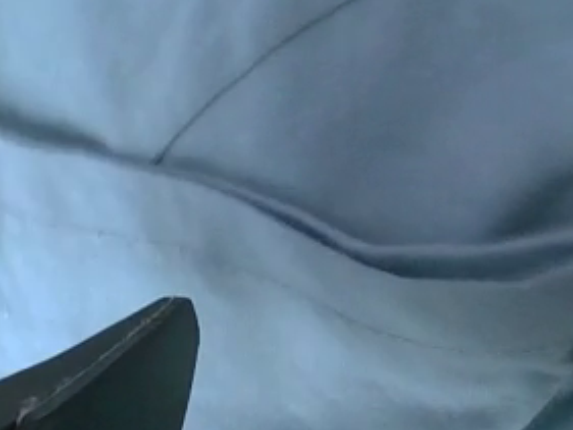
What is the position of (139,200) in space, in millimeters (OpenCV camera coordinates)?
(-27, -3, 156)

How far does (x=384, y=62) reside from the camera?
0.133 meters

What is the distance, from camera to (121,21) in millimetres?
150

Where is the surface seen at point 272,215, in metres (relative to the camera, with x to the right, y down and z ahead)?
(-0.002, 0.000, 0.146)

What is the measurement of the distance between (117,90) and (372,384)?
0.072m

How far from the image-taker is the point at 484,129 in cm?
12.8

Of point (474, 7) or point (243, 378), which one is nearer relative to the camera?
point (474, 7)

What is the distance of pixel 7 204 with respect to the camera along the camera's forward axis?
16.9 cm

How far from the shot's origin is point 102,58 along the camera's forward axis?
0.153 meters

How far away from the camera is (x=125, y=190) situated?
0.156m

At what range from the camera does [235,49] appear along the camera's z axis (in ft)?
0.467

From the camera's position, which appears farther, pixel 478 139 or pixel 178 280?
pixel 178 280

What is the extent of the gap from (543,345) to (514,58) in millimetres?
48

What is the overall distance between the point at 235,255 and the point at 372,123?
3.7 centimetres

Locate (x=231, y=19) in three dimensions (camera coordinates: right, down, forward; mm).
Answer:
(-9, -34, 141)

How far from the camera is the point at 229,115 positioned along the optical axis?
0.146 meters

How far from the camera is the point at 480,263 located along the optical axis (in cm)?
13.1

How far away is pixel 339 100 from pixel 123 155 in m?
0.045

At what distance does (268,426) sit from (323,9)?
0.081m

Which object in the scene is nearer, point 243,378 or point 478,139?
point 478,139
